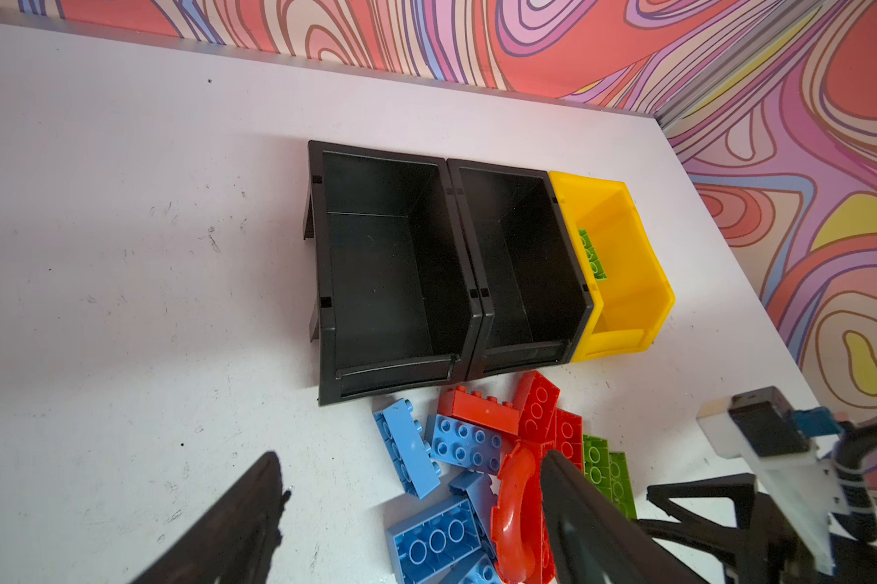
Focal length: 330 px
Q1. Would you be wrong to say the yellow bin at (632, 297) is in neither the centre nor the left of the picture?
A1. no

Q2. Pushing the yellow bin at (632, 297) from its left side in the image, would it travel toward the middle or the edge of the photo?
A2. the edge

